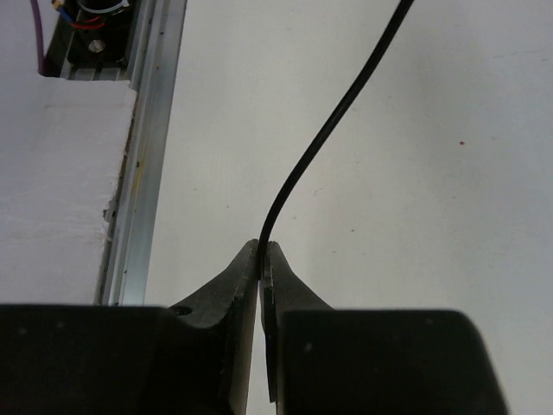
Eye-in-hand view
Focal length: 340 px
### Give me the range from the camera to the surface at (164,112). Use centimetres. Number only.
37.8

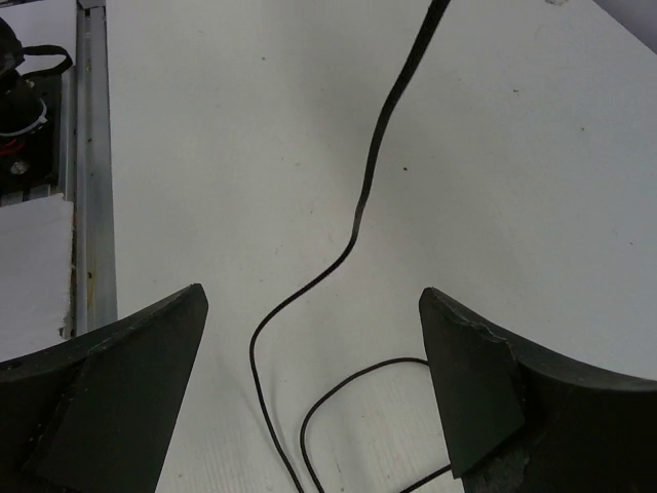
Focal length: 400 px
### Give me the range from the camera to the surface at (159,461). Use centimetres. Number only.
11.1

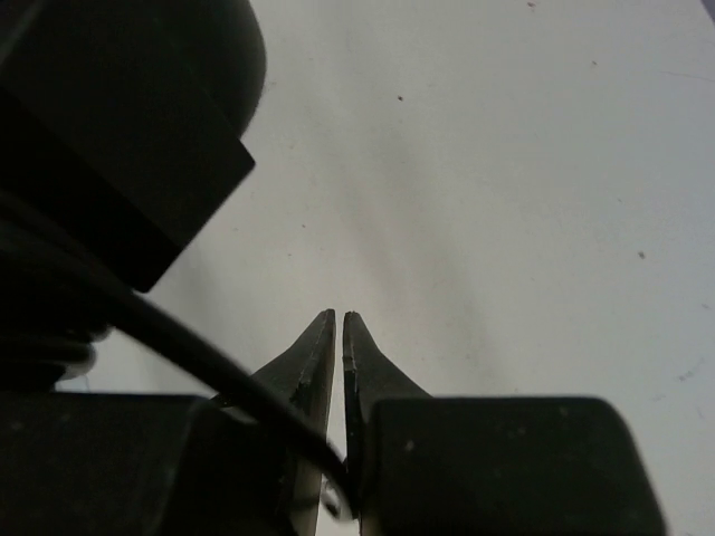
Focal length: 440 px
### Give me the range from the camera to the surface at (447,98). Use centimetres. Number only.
42.1

